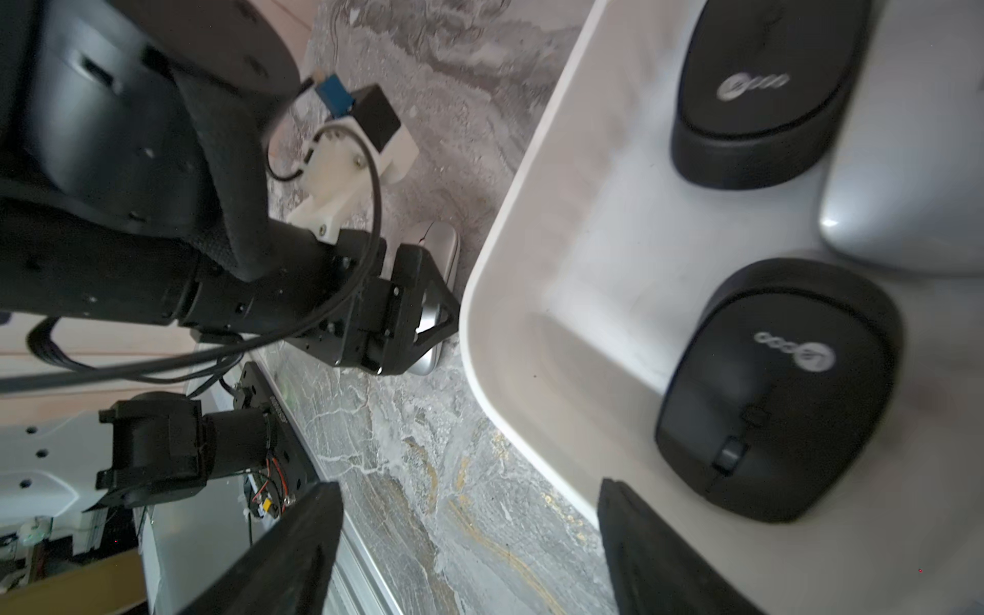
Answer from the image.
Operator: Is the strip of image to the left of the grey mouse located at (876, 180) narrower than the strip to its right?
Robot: no
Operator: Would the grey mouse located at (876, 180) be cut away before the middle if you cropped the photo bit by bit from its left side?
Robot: no
